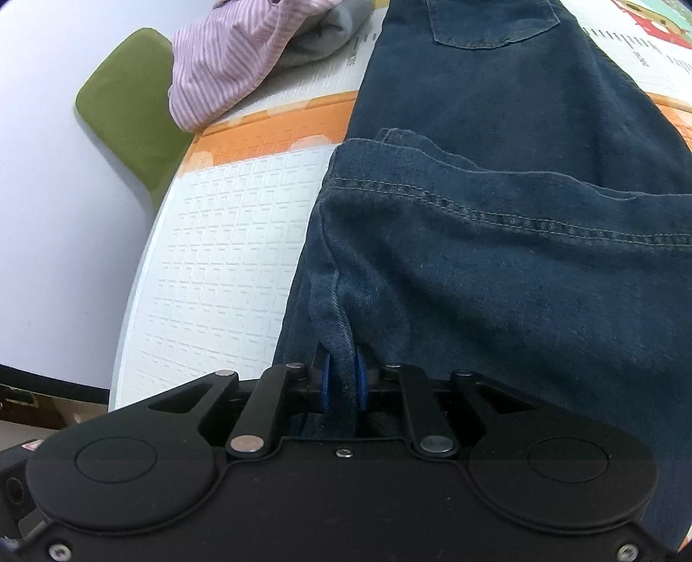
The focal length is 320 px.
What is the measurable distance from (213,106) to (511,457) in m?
0.414

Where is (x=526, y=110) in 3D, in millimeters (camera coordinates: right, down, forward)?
(133, -130, 194)

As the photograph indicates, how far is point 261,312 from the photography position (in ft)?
0.765

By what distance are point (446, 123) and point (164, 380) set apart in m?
0.311

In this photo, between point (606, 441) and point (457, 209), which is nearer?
point (606, 441)

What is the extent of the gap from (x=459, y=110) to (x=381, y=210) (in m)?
0.128

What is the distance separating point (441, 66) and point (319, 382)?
27.4 cm

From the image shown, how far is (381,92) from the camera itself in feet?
0.798

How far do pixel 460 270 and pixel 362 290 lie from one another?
4.8 cm

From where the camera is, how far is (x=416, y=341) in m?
0.151

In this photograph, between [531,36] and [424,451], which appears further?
[531,36]

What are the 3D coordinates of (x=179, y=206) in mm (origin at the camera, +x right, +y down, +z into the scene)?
(-189, -83, 317)

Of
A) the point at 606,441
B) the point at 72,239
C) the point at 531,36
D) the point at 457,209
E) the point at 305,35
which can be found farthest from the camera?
the point at 72,239

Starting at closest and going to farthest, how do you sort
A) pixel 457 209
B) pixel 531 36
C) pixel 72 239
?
1. pixel 457 209
2. pixel 531 36
3. pixel 72 239

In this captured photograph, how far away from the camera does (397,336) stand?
15.1 cm

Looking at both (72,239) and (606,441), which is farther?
(72,239)

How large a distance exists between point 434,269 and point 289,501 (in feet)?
0.412

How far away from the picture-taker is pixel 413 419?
6.5 centimetres

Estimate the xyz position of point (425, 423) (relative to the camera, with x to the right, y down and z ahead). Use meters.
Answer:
(0.016, 0.030, 0.063)

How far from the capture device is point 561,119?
0.594 feet

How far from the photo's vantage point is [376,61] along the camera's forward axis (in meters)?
0.257

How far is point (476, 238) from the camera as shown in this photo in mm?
148

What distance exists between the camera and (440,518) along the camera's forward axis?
0.124 ft
